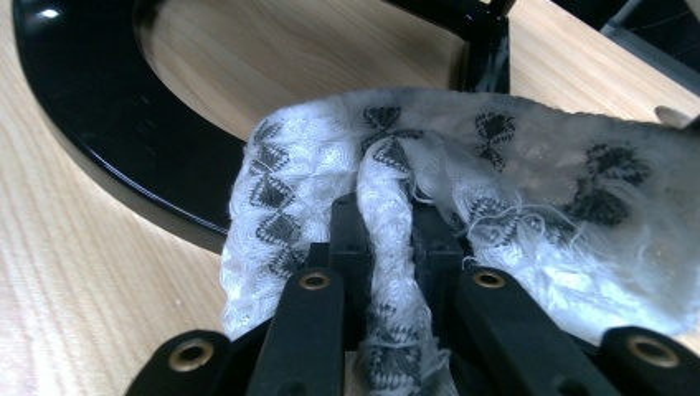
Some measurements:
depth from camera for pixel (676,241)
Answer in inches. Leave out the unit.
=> 3.6
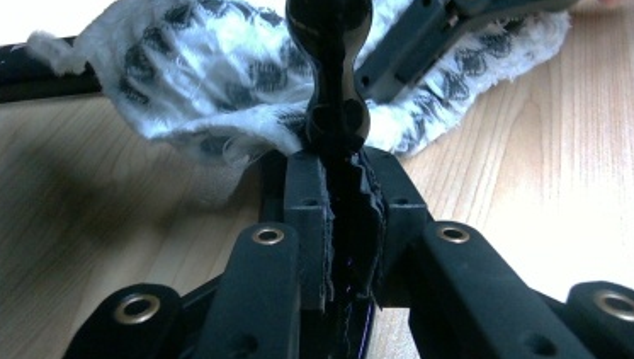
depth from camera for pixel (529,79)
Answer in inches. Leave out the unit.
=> 6.8
